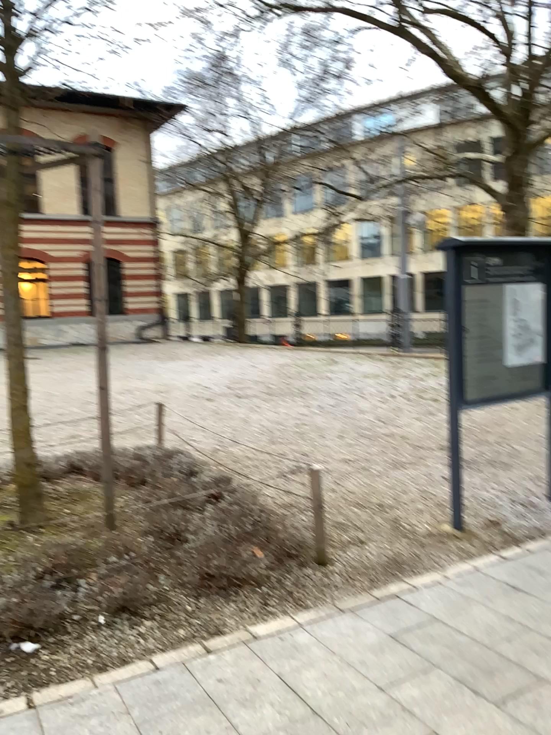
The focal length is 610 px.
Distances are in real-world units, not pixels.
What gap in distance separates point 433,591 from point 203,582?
1243 millimetres

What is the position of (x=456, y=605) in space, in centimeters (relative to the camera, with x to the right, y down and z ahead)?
(92, 124, 306)

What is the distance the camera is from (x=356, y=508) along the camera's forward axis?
4.65m

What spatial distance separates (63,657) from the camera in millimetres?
2662

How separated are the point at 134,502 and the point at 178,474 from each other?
61cm

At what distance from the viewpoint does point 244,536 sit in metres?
3.81

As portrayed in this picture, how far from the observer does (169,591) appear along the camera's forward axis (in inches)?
125

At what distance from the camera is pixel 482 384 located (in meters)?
4.21

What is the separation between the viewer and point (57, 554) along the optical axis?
3395 millimetres

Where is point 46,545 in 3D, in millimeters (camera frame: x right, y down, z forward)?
(-1291, 1051, 3439)

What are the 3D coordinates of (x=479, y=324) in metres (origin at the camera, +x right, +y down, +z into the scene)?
(1.41, -0.24, 4.19)

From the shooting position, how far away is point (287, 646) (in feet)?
8.93

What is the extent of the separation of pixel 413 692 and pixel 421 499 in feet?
8.02

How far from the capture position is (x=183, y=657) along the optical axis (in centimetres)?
266

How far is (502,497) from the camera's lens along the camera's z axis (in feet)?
15.4

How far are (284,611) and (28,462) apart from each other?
206cm

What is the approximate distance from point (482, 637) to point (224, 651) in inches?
46.0
